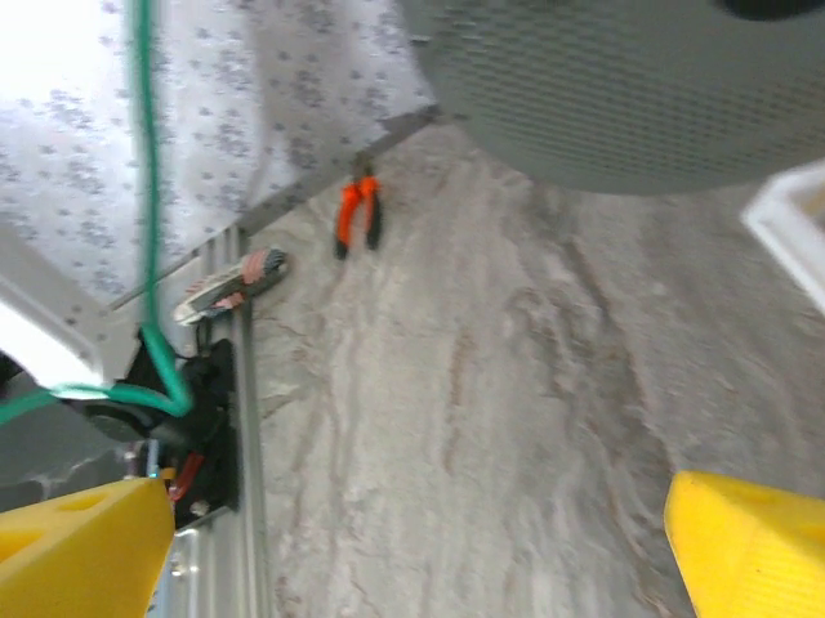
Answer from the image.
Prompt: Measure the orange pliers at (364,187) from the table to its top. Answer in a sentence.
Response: In this pose, the height of the orange pliers at (364,187) is 0.7 inches.

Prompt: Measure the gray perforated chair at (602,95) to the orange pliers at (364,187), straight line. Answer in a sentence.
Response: The gray perforated chair at (602,95) and the orange pliers at (364,187) sit about 18.0 inches from each other.

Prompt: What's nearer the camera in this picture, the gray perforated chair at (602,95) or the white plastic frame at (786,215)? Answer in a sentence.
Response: The gray perforated chair at (602,95) and the white plastic frame at (786,215) differ in depth, and the closer of them is the gray perforated chair.

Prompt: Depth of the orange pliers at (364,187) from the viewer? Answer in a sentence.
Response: Looking through the camera, the orange pliers at (364,187) is about 22.9 inches away.

